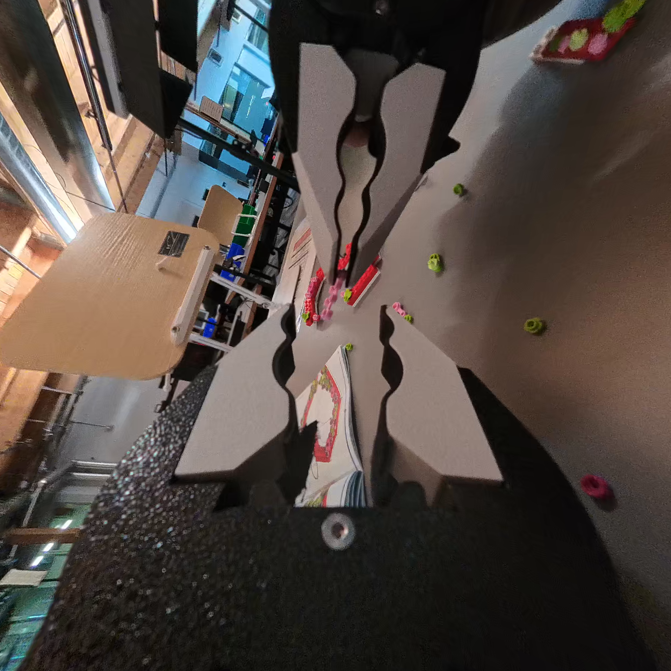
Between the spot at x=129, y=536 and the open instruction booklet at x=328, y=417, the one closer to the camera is the spot at x=129, y=536.
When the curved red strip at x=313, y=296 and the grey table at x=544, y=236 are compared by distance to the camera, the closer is the grey table.
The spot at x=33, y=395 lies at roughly 4.847 m from the camera.
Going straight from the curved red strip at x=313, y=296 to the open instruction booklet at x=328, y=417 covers 0.190 m.
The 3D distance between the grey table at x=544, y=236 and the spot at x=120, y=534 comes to 0.196 m.
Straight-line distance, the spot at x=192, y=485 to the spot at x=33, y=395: 7.121 m.
